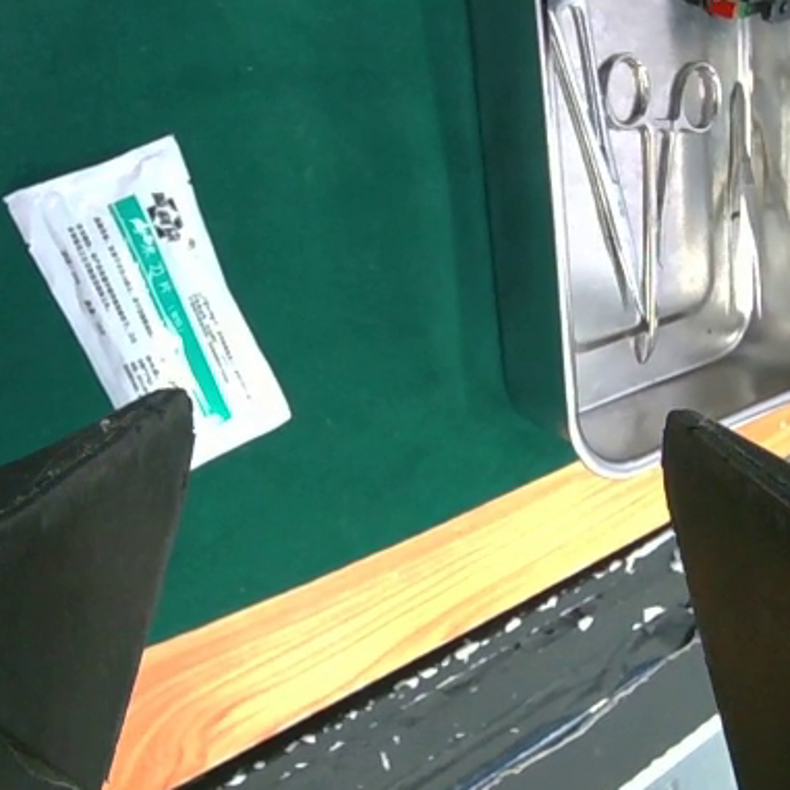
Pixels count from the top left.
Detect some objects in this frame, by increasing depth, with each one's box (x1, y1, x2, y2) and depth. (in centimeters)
white medical packet: [4, 137, 290, 467], 22.4 cm
metal surgical scissors: [597, 52, 722, 363], 33.6 cm

